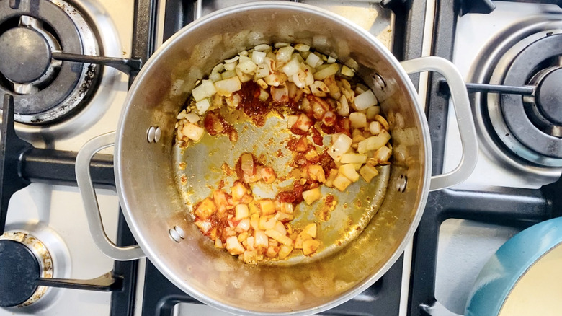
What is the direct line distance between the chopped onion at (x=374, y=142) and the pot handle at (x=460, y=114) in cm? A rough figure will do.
10 centimeters.
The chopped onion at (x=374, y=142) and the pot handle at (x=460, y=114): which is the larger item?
The pot handle.
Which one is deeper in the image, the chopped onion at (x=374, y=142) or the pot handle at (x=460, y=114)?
The chopped onion.
